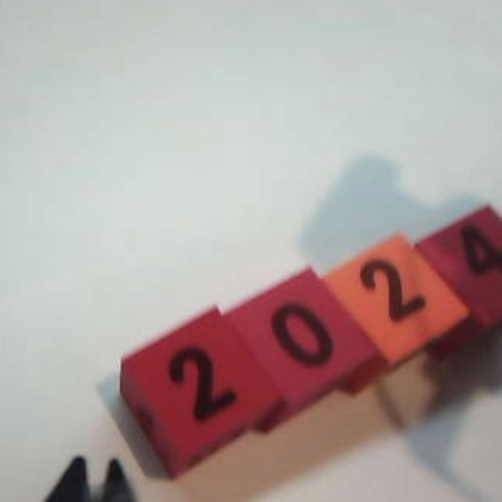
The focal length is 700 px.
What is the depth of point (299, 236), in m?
0.400
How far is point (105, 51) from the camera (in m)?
0.466
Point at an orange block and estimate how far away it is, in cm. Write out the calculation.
Pixel: (390, 288)
Edges: (349, 262), (411, 355)
Span in the image = √((411 - 349)² + (355 - 262)²) = 112 px
True span ≈ 5.0 cm
Depth = focal length × true span / span in the image = 700 × 5.0 / 112 = 31.2 cm
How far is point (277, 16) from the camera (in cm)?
49.6
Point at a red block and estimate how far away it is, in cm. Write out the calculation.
Pixel: (196, 388)
Edges: (140, 423), (248, 352)
Span in the image = √((248 - 140)² + (423 - 352)²) = 129 px
True span ≈ 5.9 cm
Depth = focal length × true span / span in the image = 700 × 5.9 / 129 = 32.0 cm
